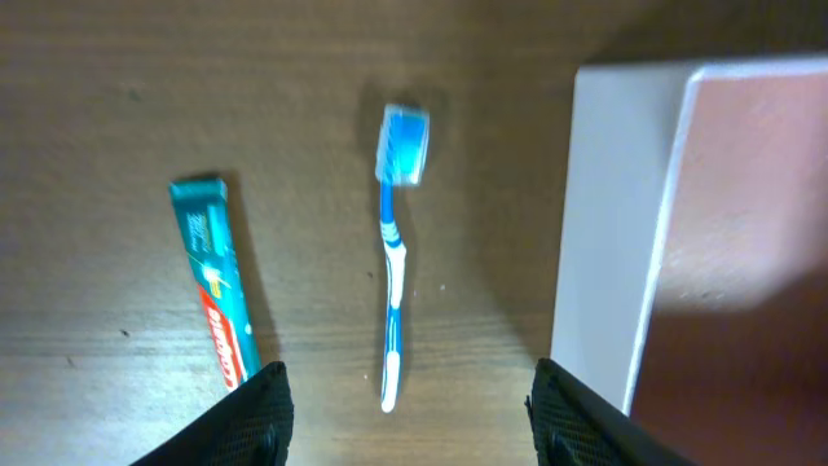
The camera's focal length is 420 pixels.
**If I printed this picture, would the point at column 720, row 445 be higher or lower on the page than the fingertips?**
lower

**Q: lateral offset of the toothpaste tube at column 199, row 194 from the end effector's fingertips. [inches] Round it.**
5 to the left

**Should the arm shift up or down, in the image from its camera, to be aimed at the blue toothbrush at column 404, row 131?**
up

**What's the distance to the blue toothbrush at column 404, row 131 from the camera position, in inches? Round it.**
8

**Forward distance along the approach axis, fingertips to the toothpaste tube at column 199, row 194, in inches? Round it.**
5

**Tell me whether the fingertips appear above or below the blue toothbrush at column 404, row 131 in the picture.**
below

